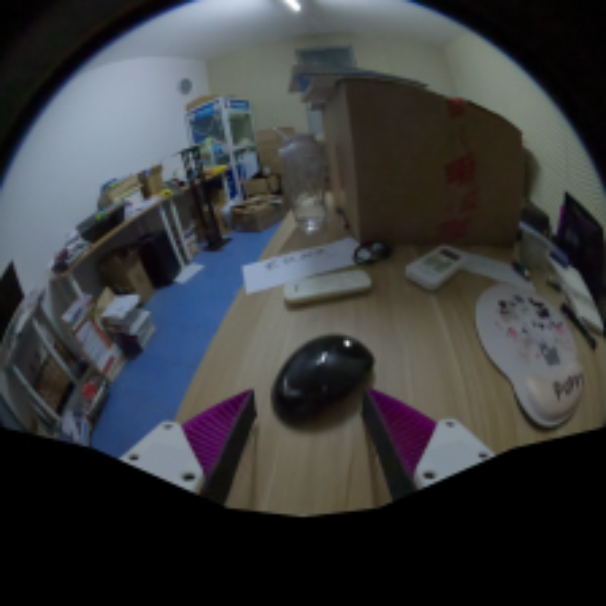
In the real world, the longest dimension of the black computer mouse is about 3.8 inches.
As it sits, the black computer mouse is 1.3 inches tall.
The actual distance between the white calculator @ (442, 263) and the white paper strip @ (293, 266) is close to 9.7 inches.
